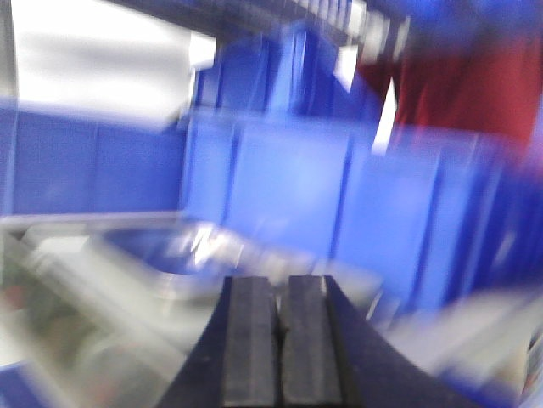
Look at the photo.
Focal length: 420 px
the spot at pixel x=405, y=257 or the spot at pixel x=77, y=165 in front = spot at pixel x=405, y=257
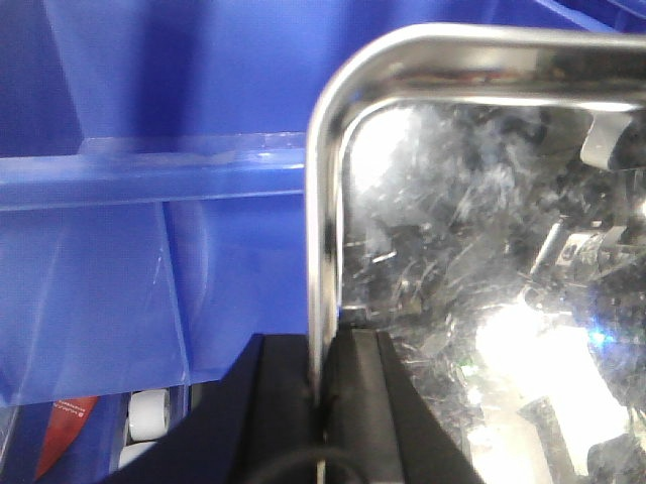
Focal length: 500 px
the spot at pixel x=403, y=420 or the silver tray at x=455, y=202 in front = spot at pixel x=403, y=420
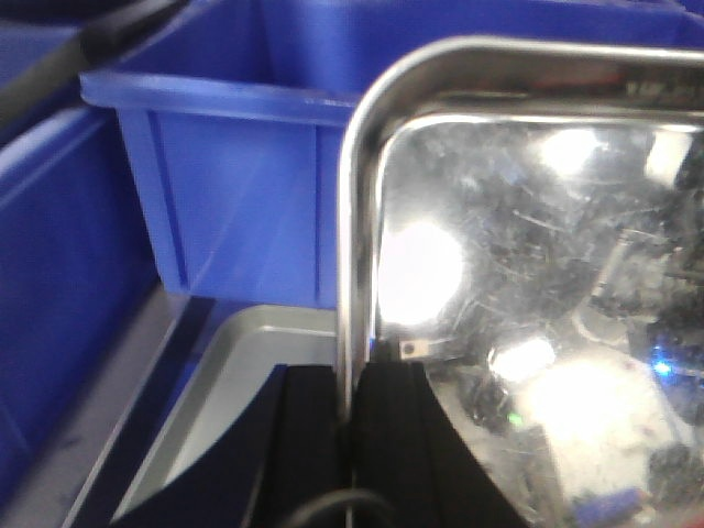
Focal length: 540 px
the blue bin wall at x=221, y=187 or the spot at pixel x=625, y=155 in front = spot at pixel x=625, y=155
